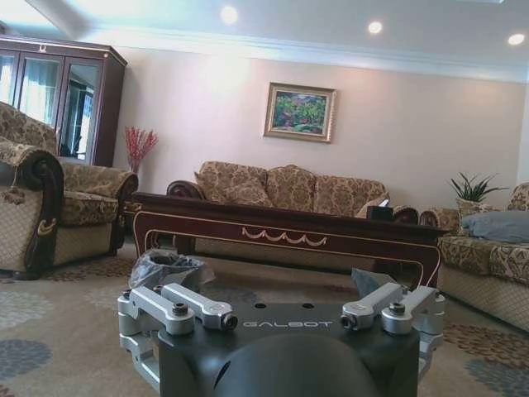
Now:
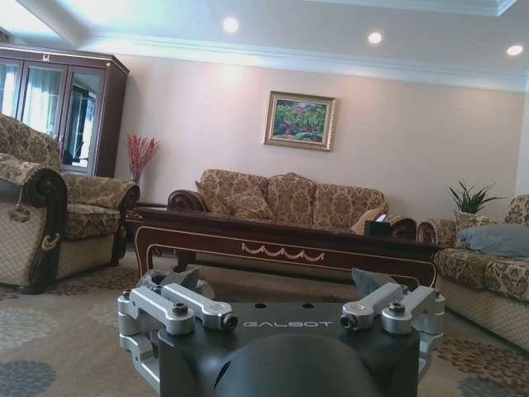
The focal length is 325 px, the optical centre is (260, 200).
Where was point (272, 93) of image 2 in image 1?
[271, 84]
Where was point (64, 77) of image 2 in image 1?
[60, 68]
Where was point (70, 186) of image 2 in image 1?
[68, 175]
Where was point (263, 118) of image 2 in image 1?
[262, 110]
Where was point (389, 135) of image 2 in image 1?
[390, 126]
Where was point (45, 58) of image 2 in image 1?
[41, 49]
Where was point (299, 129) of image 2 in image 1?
[299, 121]
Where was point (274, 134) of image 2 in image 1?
[273, 126]
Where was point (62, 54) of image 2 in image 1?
[59, 45]
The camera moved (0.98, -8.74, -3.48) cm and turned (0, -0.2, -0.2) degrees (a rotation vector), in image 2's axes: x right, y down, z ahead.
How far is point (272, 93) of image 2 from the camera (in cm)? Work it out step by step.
Same point in image 1: (271, 84)
Lens distortion: small
Without the rotation = (271, 84) rotated by (0, 0.2, 0.2) degrees = (273, 84)
Shift in y = 84 - 93 = -9 px, too small to triangulate
Depth by eye: about 389.1 cm
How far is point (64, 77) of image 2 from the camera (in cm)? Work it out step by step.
Same point in image 1: (60, 68)
Lens distortion: small
Without the rotation = (60, 68) rotated by (0, 0.2, 0.2) degrees = (62, 68)
Shift in y = 68 - 77 = -9 px, too small to triangulate
Depth by eye: about 359.5 cm
